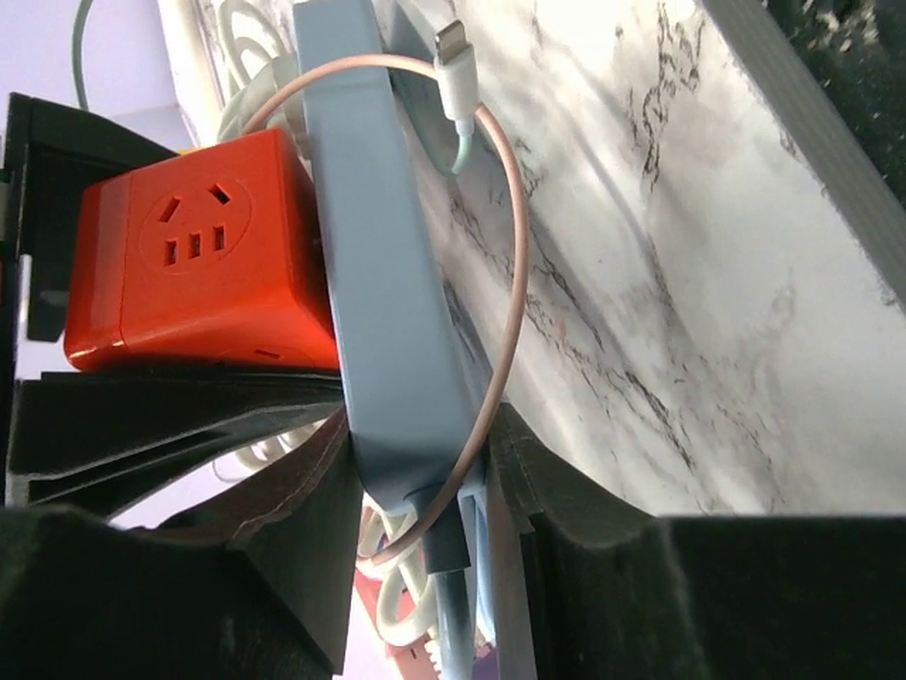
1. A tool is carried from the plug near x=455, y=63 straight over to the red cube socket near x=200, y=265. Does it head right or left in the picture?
Left.
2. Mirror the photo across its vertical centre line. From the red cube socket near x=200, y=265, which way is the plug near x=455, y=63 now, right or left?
Left.
